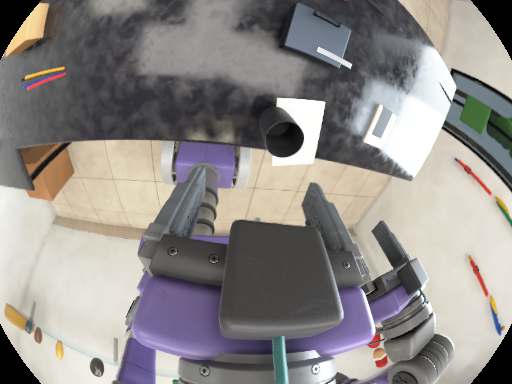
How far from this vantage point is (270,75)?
14.67 inches

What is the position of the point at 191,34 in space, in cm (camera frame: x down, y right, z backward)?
(-36.8, -15.1, -26.6)

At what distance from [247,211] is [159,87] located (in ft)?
5.009

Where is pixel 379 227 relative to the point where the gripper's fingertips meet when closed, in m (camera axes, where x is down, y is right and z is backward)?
(0.063, 0.202, -0.073)

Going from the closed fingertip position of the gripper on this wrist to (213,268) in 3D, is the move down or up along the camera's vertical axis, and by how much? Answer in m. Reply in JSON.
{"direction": "down", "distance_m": 0.034}

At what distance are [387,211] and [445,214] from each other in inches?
34.67

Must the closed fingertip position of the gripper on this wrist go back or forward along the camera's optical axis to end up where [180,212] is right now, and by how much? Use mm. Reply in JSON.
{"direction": "back", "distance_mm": 62}

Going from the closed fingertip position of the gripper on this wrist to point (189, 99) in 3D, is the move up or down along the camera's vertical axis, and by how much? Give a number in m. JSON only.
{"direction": "up", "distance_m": 0.231}

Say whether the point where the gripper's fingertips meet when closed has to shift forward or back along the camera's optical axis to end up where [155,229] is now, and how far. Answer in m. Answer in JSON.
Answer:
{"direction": "back", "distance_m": 0.079}

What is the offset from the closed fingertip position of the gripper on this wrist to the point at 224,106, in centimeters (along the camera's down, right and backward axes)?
(-21.8, -8.3, -25.1)

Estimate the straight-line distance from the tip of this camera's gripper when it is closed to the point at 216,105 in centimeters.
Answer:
34.5

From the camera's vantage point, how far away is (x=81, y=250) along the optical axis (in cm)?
116.3

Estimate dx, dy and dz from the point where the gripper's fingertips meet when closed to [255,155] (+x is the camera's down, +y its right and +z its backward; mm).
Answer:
(-288, -5, -1210)

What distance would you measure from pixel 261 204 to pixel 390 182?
1.806 meters

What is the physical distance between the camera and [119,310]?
37.25 inches

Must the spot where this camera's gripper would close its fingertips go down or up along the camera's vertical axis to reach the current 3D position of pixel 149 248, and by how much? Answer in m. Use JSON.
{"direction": "down", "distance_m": 0.032}

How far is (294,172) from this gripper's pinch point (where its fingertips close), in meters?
1.448

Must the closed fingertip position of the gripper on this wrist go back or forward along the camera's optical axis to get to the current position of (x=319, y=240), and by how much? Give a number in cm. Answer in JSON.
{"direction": "back", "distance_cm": 10.5}

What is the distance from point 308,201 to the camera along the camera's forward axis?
150 mm

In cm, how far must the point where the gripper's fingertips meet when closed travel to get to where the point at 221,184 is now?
90.3
